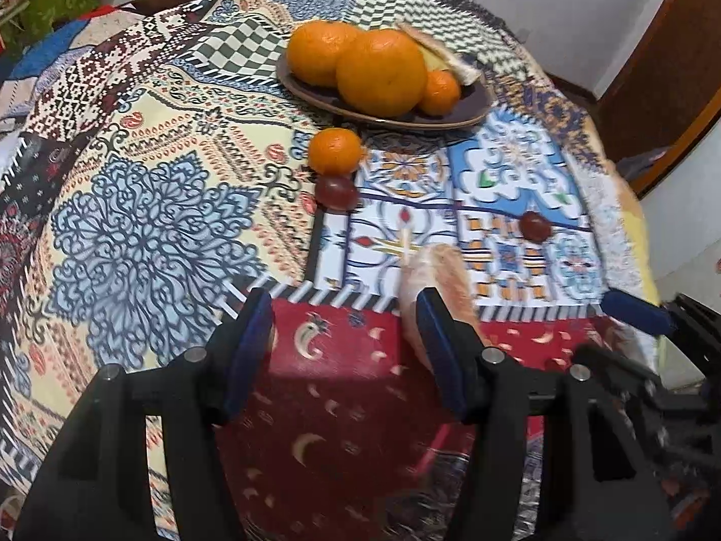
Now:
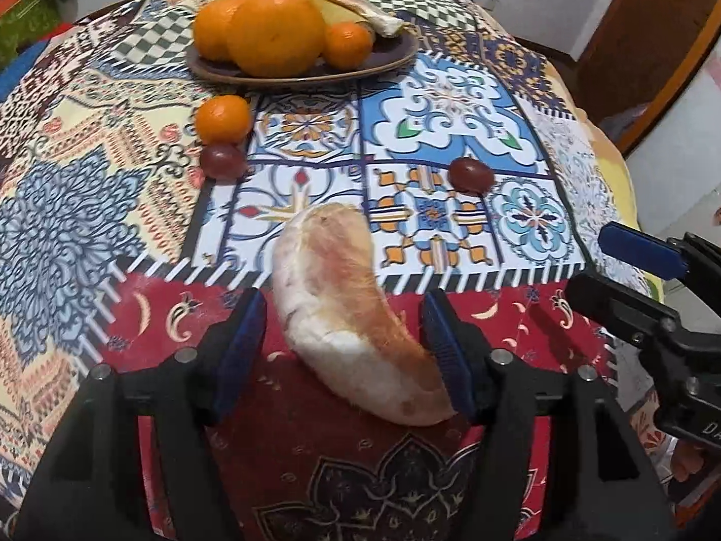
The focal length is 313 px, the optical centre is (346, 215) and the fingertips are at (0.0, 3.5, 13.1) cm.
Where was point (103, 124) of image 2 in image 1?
[193, 130]
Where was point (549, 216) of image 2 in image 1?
[587, 264]
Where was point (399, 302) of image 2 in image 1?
[488, 327]
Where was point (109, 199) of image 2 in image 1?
[214, 213]
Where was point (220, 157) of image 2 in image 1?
[336, 188]
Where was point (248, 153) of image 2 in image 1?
[355, 186]
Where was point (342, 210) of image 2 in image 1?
[449, 250]
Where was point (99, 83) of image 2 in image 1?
[182, 83]
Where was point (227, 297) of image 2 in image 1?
[354, 317]
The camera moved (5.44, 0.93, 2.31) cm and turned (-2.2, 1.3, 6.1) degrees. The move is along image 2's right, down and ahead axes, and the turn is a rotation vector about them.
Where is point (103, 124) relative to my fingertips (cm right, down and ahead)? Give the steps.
Same point in image 1: (193, 130)
Lens distortion: too large to triangulate
Estimated depth ≈ 15.9 cm
Right of the camera ≈ -16.6 cm
Down from the camera ≈ -6.2 cm
From the fingertips = (right, down, depth) − fingertips = (-16.6, -6.2, 15.9) − (0.0, 3.5, 13.1) = (-16.6, -9.7, 2.8) cm
Between the fingers? no
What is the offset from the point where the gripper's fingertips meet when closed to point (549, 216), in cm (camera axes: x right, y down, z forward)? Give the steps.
Same point in image 1: (587, 264)
Lens distortion: too large to triangulate
Estimated depth ≈ 15.9 cm
Right of the camera ≈ 12.2 cm
Down from the camera ≈ 0.1 cm
From the fingertips = (right, down, depth) − fingertips = (12.2, 0.1, 15.9) − (0.0, 3.5, 13.1) = (12.2, -3.4, 2.8) cm
Between the fingers? no
